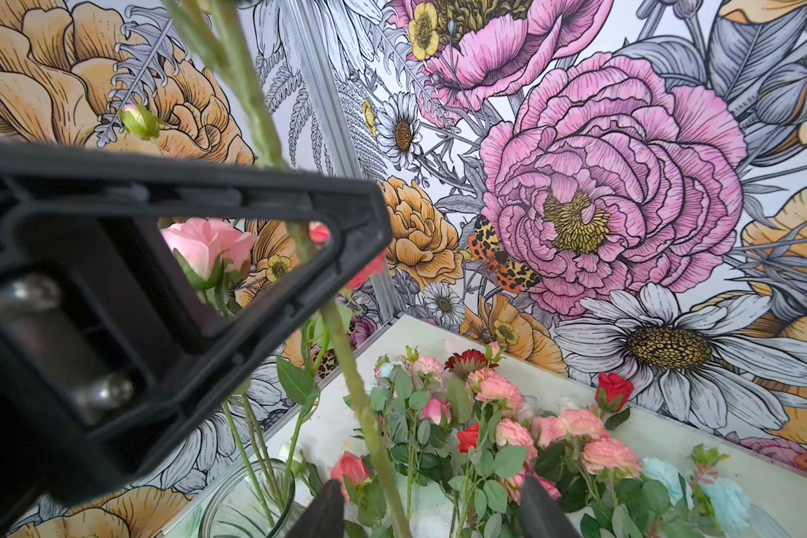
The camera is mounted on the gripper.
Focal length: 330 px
Q1. To get the vase near column 239, row 537 out of the picture by the longest sideways route, do I slide it right or left?
A1. right

Q2. If a printed copy of the photo were rotated by 180 degrees once, where would the vase near column 239, row 537 be, left or right?
A2. right

